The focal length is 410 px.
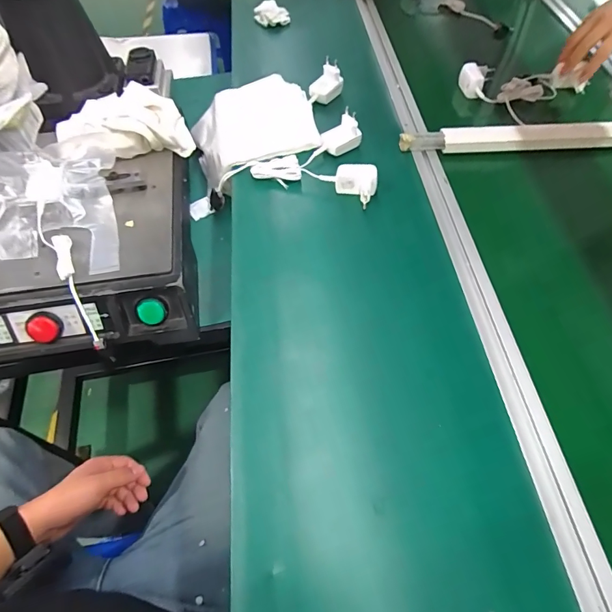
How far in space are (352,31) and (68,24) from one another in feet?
2.17

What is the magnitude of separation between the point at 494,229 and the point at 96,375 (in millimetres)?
1061

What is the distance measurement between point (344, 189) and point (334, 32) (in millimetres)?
702

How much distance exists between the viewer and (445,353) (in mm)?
605

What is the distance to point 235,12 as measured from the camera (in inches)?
37.82

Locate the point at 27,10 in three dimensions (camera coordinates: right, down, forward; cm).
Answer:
(-46.4, -49.2, 68.1)

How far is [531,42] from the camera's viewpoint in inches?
43.41

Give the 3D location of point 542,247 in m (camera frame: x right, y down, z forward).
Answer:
(0.452, -0.112, 0.783)

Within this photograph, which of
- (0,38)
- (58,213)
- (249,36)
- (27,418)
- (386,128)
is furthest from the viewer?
(27,418)

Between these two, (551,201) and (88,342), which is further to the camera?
(551,201)

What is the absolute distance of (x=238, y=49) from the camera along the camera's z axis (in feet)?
3.36

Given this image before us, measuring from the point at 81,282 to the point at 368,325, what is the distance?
0.40 metres

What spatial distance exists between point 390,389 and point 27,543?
1.627 feet

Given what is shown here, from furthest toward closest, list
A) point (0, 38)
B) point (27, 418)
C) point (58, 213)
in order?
point (27, 418) → point (58, 213) → point (0, 38)

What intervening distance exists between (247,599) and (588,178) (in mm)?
809

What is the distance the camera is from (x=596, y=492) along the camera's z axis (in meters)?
0.75

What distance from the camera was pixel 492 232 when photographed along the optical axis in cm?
78.5

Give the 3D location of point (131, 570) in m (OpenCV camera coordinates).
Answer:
(-0.222, 0.337, 0.521)

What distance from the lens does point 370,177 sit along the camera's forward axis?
1.952 feet

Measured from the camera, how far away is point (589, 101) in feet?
2.52

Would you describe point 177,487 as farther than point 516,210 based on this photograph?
No

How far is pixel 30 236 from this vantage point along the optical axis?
57.2cm

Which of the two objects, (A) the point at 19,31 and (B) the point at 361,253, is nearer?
(B) the point at 361,253
